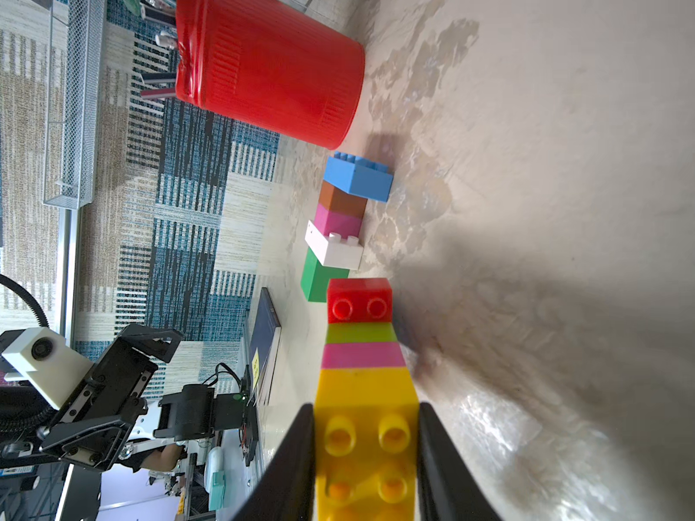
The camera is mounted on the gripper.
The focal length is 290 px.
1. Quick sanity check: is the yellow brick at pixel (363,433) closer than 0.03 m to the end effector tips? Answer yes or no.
yes
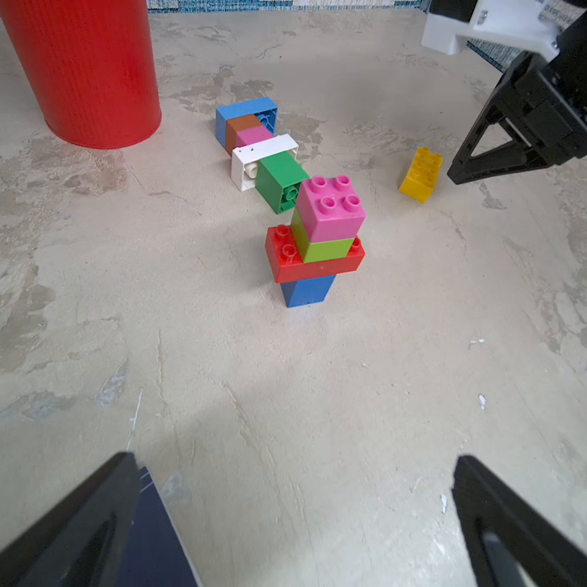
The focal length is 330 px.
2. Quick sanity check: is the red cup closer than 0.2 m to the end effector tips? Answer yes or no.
no
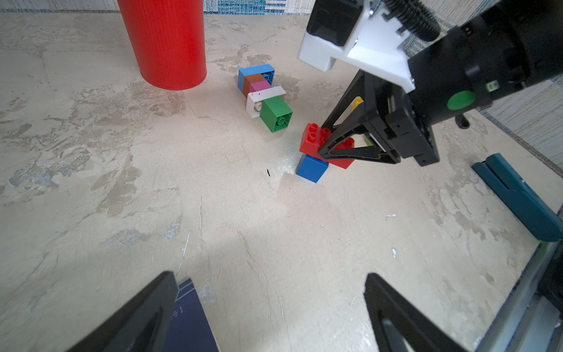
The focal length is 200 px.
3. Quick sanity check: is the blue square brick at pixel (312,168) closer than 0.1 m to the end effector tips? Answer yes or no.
no
